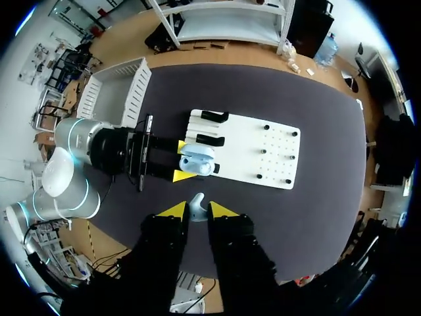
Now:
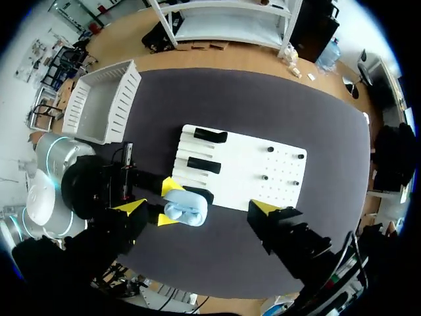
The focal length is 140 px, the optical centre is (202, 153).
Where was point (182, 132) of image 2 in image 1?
[190, 116]
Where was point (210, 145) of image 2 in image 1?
[215, 125]
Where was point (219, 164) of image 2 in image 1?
[223, 138]
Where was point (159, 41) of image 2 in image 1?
[162, 42]
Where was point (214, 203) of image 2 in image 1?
[219, 173]
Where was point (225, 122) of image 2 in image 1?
[228, 107]
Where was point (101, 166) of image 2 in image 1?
[126, 131]
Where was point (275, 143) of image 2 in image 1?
[271, 122]
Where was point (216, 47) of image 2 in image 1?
[216, 46]
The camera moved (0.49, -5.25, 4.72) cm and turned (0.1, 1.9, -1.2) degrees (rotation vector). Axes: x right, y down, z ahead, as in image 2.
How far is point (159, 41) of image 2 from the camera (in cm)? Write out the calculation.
Same point in image 1: (162, 42)
Lens distortion: too large to triangulate
Estimated depth ≈ 112.4 cm
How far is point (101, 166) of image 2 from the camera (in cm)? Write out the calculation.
Same point in image 1: (126, 131)
Lens distortion: too large to triangulate
Estimated depth ≈ 14.8 cm
